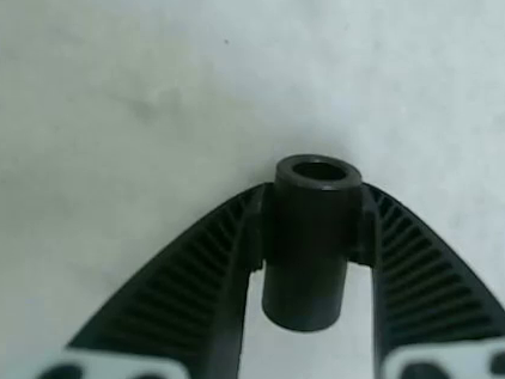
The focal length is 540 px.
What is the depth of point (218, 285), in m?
0.095
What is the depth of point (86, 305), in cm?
13.3
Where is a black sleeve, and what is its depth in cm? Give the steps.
Location: (306, 250)
Endpoints: (313, 331), (325, 157)
Apparent span = √((325 − 313)² + (331 − 157)²) = 174 px
Real span ≈ 3.9 cm
Distance from the camera = focal length × real span ÷ apparent span = 540 × 3.9 ÷ 174 = 12.1 cm
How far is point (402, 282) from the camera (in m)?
0.095
